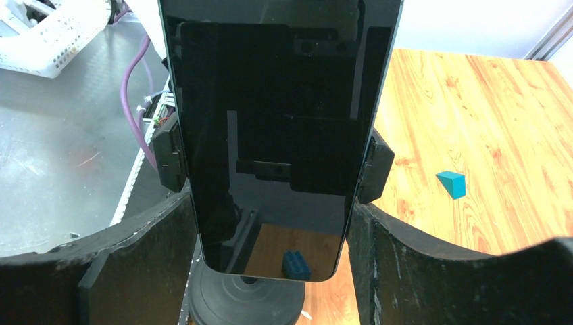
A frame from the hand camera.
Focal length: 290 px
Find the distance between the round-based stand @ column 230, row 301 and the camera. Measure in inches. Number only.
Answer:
10.3
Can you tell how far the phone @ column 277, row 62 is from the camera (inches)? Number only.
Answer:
3.7
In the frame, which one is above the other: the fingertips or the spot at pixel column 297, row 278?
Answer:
the fingertips
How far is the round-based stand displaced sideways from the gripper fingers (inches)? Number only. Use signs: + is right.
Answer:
-1.7
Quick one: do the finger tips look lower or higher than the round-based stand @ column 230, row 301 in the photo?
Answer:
higher
